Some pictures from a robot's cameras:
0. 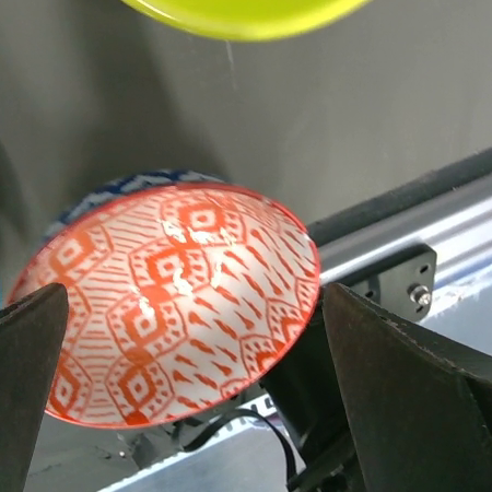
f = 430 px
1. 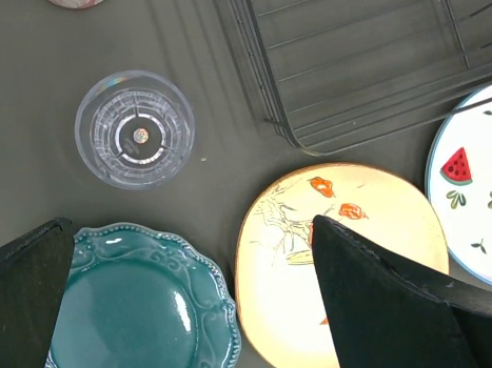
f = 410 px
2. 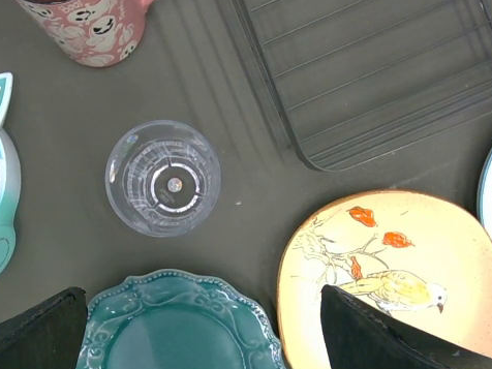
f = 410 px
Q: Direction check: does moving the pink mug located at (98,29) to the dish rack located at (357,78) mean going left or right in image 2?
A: Right
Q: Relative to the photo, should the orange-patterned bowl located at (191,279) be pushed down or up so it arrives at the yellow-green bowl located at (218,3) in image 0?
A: Up
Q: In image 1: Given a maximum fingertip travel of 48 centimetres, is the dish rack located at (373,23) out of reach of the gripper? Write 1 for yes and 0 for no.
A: 0
